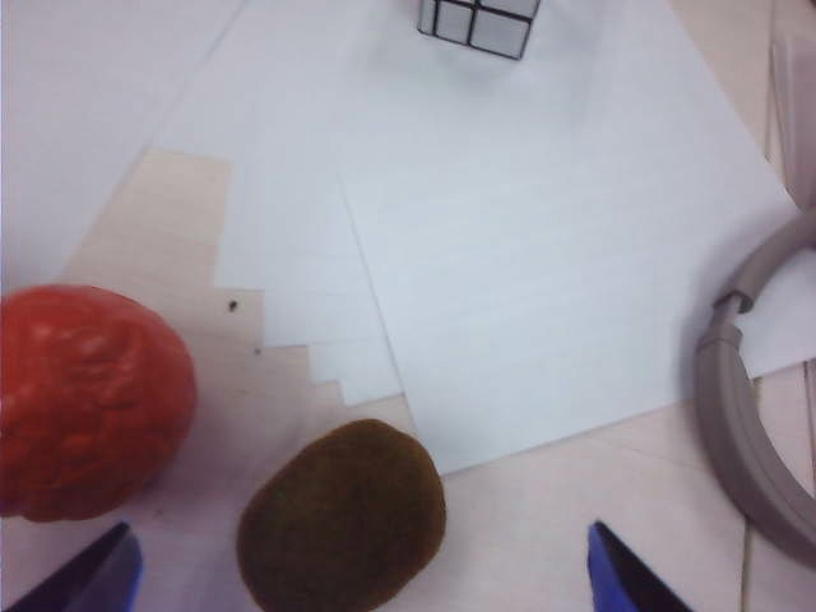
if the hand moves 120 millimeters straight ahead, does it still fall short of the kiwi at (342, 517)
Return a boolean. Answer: False
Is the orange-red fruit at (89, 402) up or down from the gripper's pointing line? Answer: It's down in the gripper's frame.
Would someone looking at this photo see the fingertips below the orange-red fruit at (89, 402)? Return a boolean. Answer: True.
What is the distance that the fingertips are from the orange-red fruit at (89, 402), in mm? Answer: Estimated at 107 millimeters.
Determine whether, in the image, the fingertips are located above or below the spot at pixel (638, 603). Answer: In the image, the fingertips are above the spot at pixel (638, 603).
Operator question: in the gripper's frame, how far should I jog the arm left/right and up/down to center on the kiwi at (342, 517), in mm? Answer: It's 14 millimeters to the left and 66 millimeters down in the gripper's frame.
